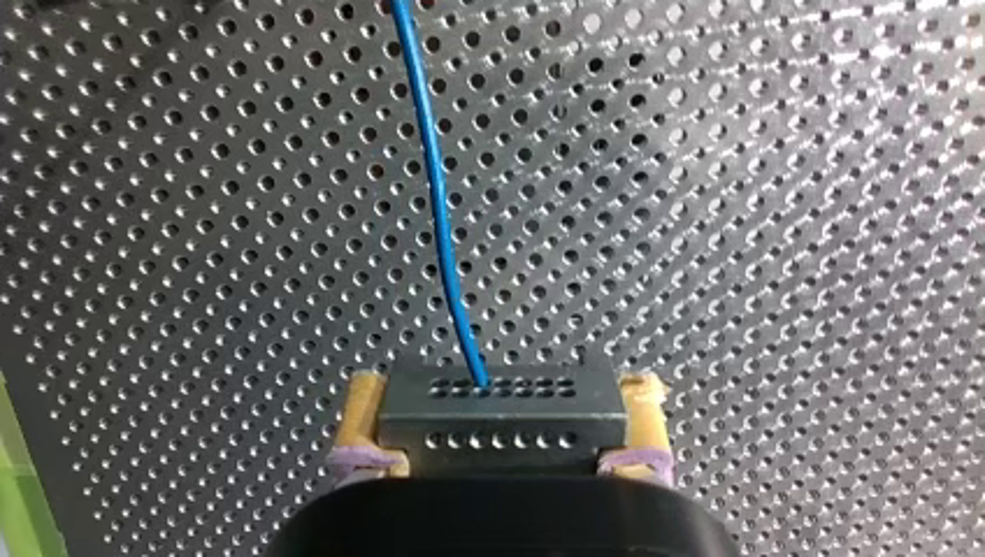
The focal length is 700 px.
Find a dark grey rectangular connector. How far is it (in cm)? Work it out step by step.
Pixel: (535, 423)
Edge pixels: (379, 418), (625, 415)
Span in pixels = √((625 − 379)² + (418 − 415)²) = 246 px
Actual span ≈ 3.9 cm
Distance = focal length × actual span / span in pixels = 700 × 3.9 / 246 = 11.1 cm
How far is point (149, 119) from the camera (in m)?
0.368
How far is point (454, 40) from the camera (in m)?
0.348
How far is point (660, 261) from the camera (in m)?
0.393
